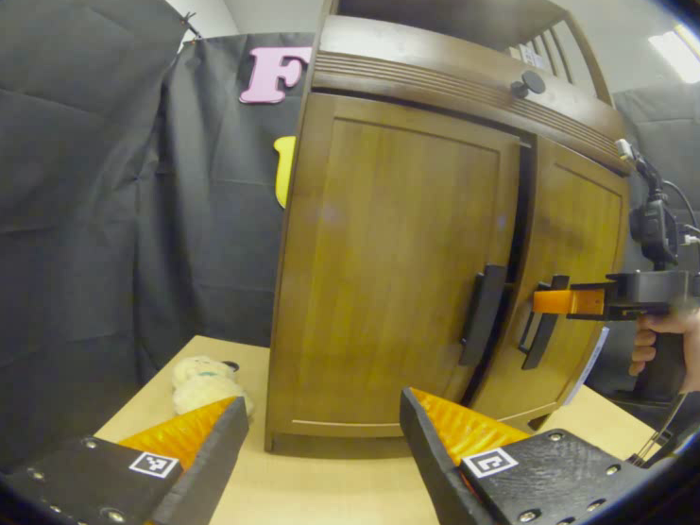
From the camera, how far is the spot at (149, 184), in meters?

I'd estimate 0.853 m.

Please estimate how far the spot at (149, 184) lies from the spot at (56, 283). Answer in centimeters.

About 51.3 cm, straight-line.

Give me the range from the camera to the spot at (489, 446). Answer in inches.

Its depth is about 3.4 in.

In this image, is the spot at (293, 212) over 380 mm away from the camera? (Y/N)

N

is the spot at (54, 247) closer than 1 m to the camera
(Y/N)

Y

